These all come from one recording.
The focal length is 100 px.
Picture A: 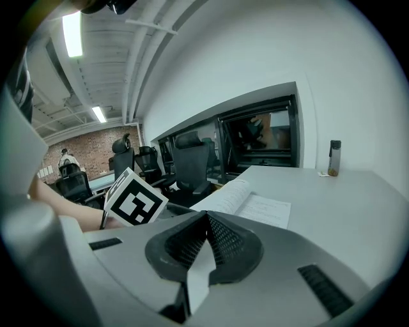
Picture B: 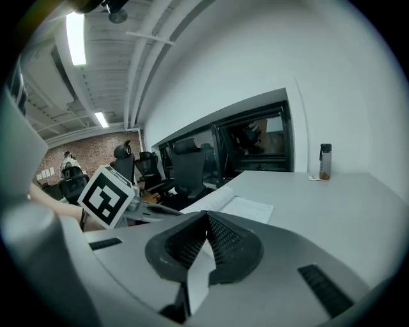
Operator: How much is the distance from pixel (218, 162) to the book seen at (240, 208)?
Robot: 1086 millimetres
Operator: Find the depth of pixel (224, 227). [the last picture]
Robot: 72 millimetres
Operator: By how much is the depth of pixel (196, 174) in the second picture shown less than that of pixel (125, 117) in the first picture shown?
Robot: 1405 millimetres
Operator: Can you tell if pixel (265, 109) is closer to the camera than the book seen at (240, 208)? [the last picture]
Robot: no
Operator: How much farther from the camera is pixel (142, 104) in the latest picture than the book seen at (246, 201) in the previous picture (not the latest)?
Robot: 1951 millimetres
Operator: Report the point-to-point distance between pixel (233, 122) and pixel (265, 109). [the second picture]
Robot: 395 millimetres
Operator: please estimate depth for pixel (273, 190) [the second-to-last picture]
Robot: 369 millimetres
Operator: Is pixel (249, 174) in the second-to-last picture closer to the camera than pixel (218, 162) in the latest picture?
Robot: yes
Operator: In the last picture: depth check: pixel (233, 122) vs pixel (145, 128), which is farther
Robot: pixel (145, 128)
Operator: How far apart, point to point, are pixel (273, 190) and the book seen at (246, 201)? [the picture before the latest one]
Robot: 154 millimetres
